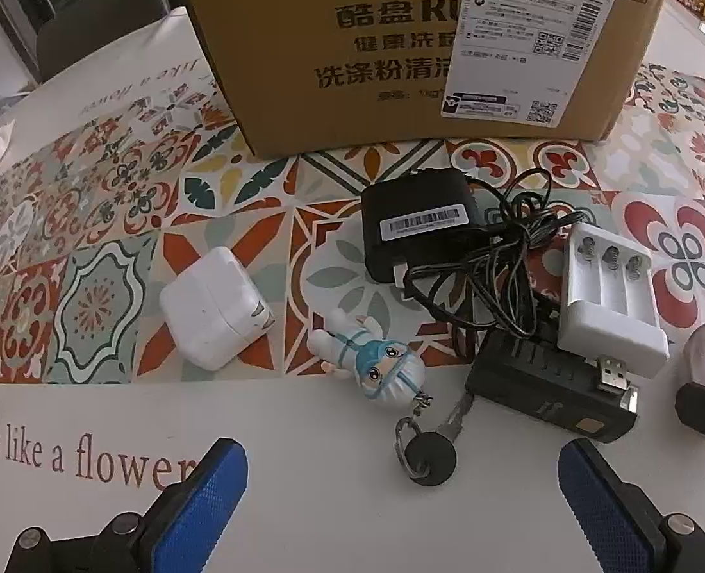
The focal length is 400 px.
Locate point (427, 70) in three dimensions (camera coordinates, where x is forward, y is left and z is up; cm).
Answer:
(18.1, -3.5, 11.4)

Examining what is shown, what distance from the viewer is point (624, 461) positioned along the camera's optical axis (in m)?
0.130

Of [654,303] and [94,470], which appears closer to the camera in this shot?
[654,303]

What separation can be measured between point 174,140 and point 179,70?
0.145 metres

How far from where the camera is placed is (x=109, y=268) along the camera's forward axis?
0.752 feet

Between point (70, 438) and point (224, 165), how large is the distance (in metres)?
0.200

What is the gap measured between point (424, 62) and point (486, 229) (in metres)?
0.095

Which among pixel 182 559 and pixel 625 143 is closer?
pixel 182 559

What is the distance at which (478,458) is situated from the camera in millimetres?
145

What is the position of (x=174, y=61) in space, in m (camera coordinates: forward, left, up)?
(0.370, 0.213, 0.264)

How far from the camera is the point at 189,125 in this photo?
0.944 feet

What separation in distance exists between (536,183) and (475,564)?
7.89 inches

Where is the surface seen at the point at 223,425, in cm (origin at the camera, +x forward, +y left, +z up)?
(16.9, 6.2, -6.3)

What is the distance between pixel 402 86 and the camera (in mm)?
191

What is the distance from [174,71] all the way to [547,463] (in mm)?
471

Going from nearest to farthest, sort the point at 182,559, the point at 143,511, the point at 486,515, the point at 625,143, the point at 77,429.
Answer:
the point at 182,559
the point at 486,515
the point at 143,511
the point at 77,429
the point at 625,143

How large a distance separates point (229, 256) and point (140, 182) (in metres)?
0.153

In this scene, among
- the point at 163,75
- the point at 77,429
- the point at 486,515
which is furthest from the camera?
the point at 163,75

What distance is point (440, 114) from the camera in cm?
20.8

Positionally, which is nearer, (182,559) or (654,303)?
(182,559)

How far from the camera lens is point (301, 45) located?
0.169 m

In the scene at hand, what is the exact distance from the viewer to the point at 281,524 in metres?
0.145

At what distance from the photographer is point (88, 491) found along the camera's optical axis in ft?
0.534
